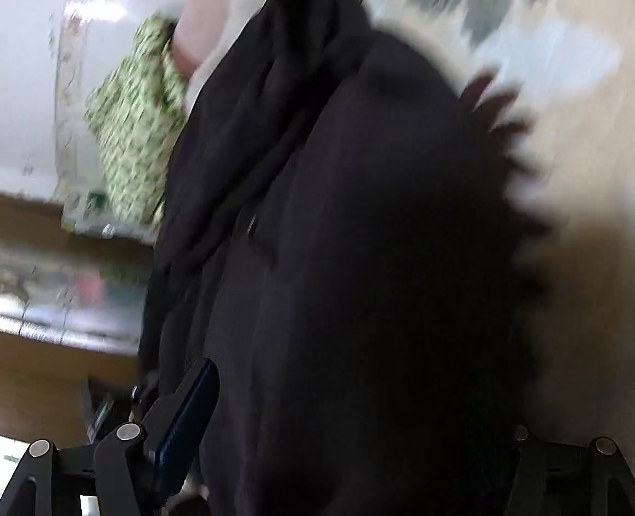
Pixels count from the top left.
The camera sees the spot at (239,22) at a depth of 324 millimeters.
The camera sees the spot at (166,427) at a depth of 74 millimeters.
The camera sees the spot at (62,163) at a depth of 1076 millimeters.
